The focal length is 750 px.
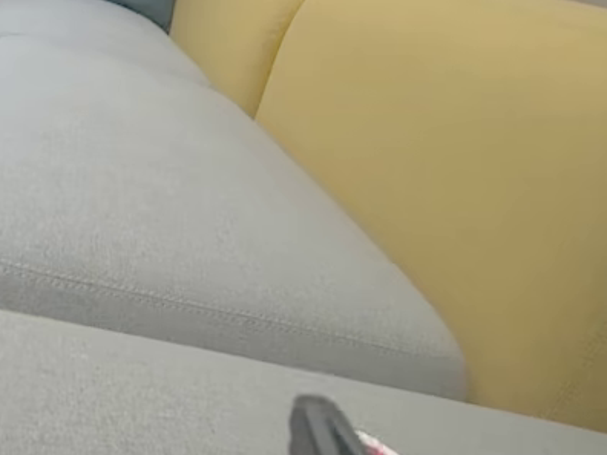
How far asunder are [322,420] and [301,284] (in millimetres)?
636

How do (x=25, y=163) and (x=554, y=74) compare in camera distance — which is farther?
(x=554, y=74)

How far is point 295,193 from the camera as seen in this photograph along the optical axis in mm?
1021

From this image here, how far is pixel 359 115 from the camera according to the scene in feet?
4.172

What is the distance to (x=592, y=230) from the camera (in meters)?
0.776

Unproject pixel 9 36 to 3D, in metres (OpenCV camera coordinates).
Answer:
(-0.579, -0.386, 1.483)

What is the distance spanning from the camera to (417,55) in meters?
1.167

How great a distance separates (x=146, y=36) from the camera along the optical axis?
2144 mm

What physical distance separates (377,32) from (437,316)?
56.4 cm

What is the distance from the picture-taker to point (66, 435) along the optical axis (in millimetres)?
326

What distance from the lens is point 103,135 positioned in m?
0.910

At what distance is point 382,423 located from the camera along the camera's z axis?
464mm

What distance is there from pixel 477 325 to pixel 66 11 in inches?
63.02

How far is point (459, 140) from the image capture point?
3.297 ft

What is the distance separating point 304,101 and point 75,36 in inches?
22.02

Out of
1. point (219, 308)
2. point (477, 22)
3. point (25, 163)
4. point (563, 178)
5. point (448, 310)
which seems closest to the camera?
point (219, 308)

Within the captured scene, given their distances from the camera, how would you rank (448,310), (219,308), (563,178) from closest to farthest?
1. (219,308)
2. (563,178)
3. (448,310)

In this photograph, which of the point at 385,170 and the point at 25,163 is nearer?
the point at 25,163

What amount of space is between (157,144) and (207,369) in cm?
54.8

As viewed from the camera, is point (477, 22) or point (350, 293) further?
point (477, 22)

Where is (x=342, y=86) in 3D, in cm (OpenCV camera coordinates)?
(5.8, -23.2, 135.8)

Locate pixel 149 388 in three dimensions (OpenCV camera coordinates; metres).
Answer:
(-0.083, 0.088, 0.402)

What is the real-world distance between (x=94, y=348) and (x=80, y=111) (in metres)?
0.625
